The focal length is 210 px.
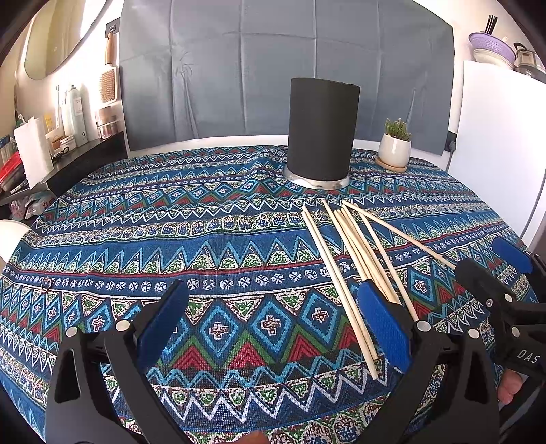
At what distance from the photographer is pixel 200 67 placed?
1.420ft

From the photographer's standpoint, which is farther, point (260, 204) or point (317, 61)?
point (317, 61)

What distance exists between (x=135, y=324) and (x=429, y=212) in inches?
14.87

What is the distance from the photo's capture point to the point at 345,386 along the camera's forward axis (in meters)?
0.096

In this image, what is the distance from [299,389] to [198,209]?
0.743ft

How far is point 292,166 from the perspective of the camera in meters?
0.327

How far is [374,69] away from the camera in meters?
0.454

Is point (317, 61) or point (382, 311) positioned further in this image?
point (317, 61)

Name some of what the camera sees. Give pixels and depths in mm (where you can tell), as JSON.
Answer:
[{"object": "white pot", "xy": [396, 146], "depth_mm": 387}, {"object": "white appliance", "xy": [502, 153]}, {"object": "tall black cylindrical holder", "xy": [322, 131], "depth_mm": 269}]

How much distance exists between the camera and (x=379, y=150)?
1.420ft

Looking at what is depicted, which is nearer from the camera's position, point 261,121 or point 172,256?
point 172,256

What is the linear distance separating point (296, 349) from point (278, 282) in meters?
0.061

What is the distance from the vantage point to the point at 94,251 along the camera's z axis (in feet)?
0.596

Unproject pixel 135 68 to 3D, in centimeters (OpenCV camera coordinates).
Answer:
(-39.9, -45.2, 39.1)

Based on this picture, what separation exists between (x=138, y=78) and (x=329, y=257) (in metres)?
0.674

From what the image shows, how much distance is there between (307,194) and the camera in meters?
0.288

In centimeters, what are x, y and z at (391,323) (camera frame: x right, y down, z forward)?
(5.0, 4.3, 7.1)

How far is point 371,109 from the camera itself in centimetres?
53.5
